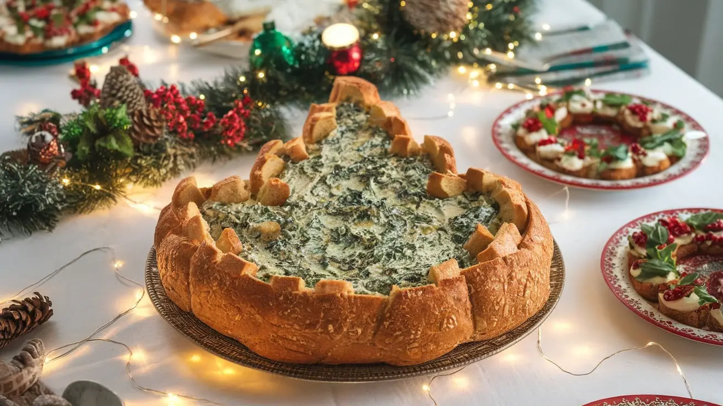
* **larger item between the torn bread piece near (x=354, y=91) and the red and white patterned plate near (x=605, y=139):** The red and white patterned plate.
